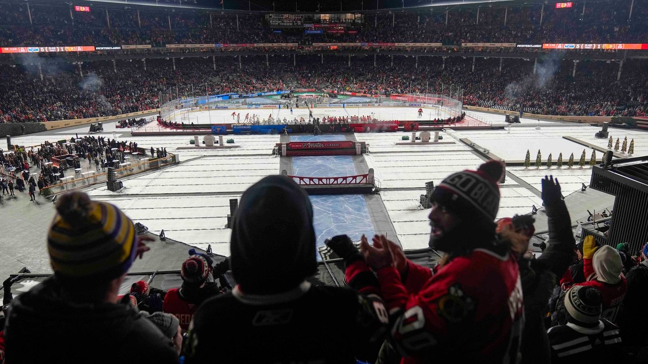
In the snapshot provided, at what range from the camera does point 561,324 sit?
4.33 m

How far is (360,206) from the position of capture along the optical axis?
20.1 metres

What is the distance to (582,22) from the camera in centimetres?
5803

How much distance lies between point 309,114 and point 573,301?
46.1m

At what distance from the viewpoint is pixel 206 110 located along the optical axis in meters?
53.2

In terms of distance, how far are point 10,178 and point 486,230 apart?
29.5m

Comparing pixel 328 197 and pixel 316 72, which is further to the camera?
pixel 316 72

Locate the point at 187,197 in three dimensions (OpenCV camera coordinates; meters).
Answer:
(-7.14, 0.79, 21.88)

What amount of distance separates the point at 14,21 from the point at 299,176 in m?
53.8

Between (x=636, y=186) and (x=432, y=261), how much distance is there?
6118 millimetres

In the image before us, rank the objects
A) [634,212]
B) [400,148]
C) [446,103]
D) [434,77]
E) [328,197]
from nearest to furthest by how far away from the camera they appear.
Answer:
1. [634,212]
2. [328,197]
3. [400,148]
4. [446,103]
5. [434,77]

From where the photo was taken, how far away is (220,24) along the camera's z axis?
77125 millimetres

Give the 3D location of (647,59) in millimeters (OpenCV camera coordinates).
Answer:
(38553, -14663, 49750)

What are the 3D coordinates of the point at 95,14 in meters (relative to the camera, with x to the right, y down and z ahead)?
(-35.41, -25.92, 64.69)

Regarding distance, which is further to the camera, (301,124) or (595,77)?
(595,77)

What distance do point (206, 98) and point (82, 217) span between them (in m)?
60.9

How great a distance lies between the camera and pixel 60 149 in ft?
98.1

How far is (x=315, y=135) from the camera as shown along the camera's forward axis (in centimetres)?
3853

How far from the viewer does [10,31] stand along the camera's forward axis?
53.1 m

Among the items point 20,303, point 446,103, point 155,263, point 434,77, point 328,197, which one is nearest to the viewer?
point 20,303

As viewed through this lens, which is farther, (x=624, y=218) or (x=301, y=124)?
(x=301, y=124)

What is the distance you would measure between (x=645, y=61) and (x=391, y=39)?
3825 centimetres

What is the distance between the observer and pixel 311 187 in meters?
21.9
